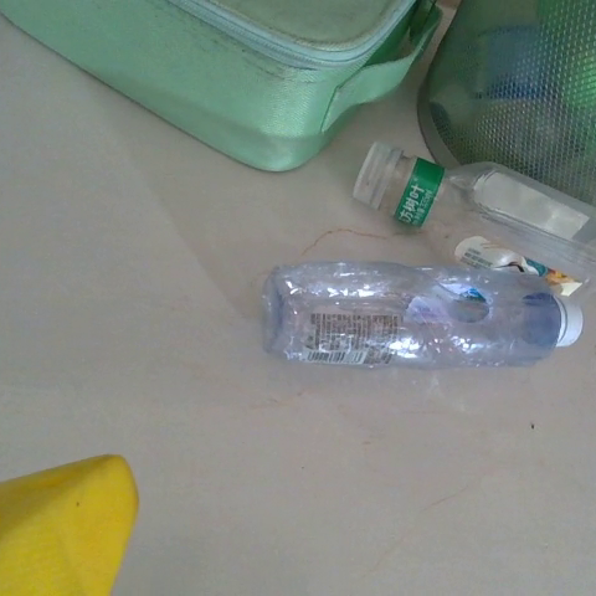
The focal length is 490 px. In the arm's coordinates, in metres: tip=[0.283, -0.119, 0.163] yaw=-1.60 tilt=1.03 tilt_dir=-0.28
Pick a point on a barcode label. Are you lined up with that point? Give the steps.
Barcode label: at (339, 338)
Where the gripper would land if lowered straight down: (253, 537)
Error right in the picture ~ 0.023 m
Error up in the picture ~ 0.080 m
Picture right, in the arm's axes = (cos(yaw), sin(yaw)) = (cos(-1.60), sin(-1.60)) = (-0.029, -1.000)
Picture up, in the arm's axes = (-sin(yaw), cos(yaw)) = (1.000, -0.029)
Move = error right * picture right + error up * picture up = 0.023 * (-0.029, -1.000) + 0.080 * (1.000, -0.029) = (0.079, -0.025) m
New position = tip + move = (0.283, -0.119) + (0.079, -0.025) = (0.362, -0.144) m
Distance to move = sqrt(0.079**2 + (-0.025)**2) = 0.083 m
Lined up (within 0.02 m)? 0.083 >= 0.02, so no
